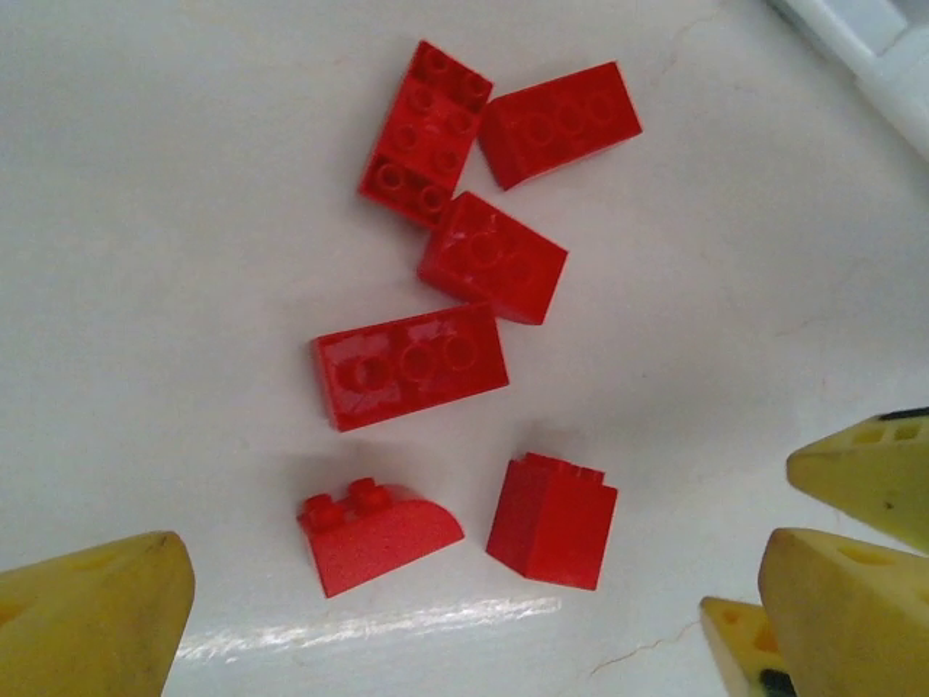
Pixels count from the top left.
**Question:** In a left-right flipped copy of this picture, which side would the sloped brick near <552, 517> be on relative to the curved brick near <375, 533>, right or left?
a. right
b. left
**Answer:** b

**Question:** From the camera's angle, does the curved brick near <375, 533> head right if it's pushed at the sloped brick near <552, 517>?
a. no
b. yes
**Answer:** b

